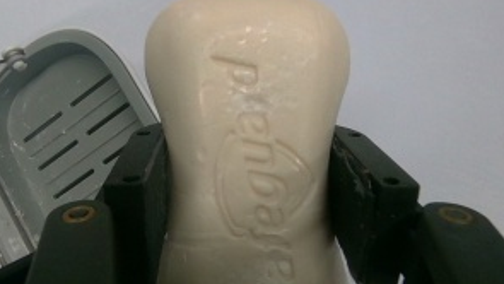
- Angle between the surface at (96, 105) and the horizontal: 15°
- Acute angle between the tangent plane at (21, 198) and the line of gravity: 36°
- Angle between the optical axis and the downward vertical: 13°
